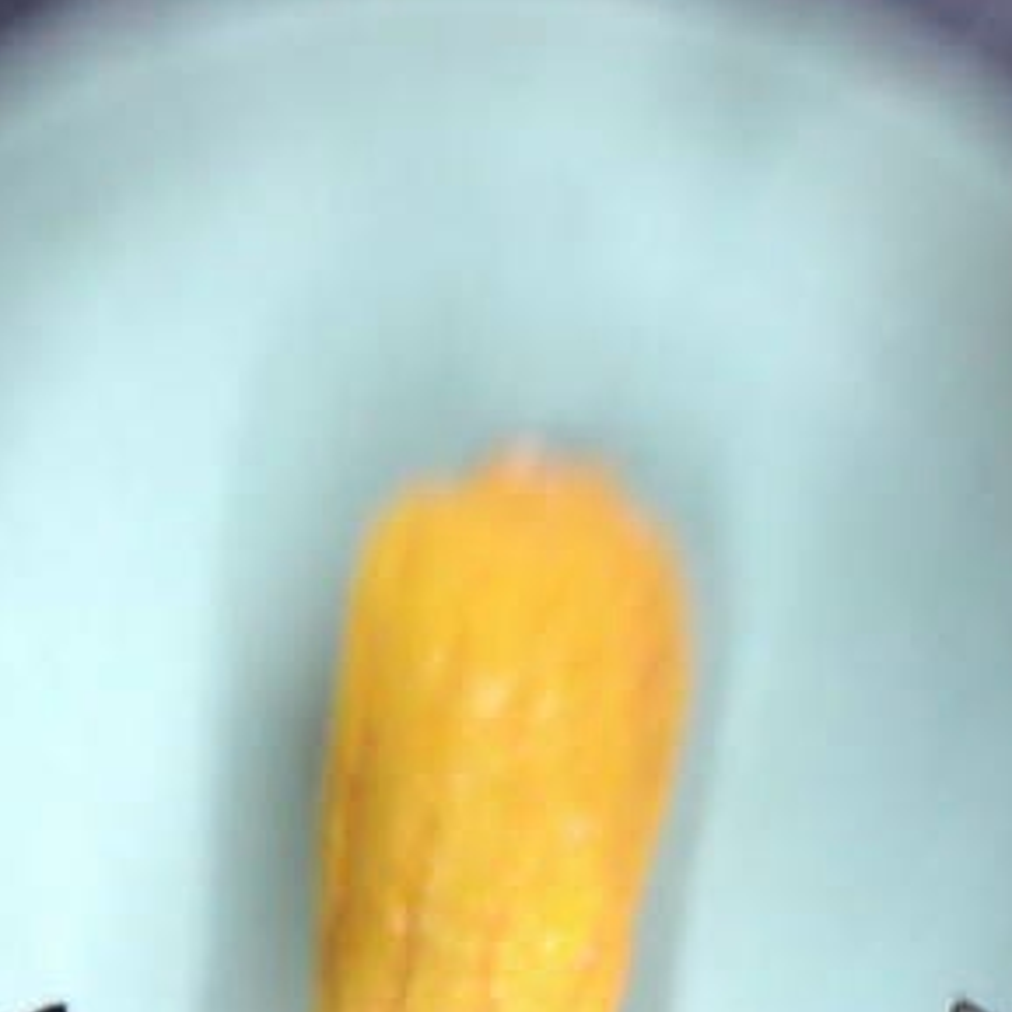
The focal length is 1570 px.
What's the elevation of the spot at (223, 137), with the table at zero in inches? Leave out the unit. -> 0.8
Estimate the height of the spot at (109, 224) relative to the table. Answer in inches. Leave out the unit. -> 0.7
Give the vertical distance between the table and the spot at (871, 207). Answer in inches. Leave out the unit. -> 0.7
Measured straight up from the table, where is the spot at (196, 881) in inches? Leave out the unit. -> 0.0
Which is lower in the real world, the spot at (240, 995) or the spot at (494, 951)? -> spot at (240, 995)
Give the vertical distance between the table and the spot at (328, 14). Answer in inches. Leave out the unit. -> 1.0
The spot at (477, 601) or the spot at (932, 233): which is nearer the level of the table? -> spot at (932, 233)
